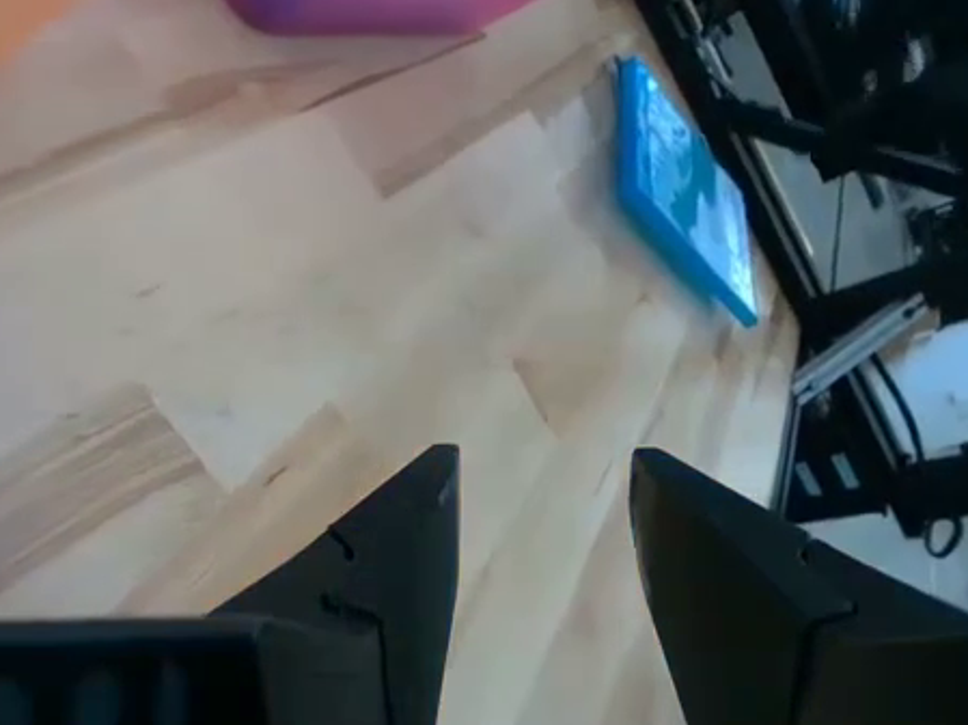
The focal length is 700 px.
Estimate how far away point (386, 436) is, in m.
0.251
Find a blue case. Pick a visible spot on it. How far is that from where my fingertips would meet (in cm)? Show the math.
Where the fingertips would meet: pixel (551, 479), depth ~ 11.0 cm
Blue case: pixel (680, 195), depth ~ 47.7 cm
Ahead = object depth - fingertip depth = 47.7 - 11.0 = 36.7 cm
Right of the fingertips ~ 12.2 cm
Down from the fingertips ~ -13.0 cm
Straight-line distance = sqrt(ahead**2 + right**2 + down**2) = sqrt(36.7**2 + 12.2**2 + (-13.0)**2) = 40.8 cm
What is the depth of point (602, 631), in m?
0.311
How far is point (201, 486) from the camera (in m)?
0.194
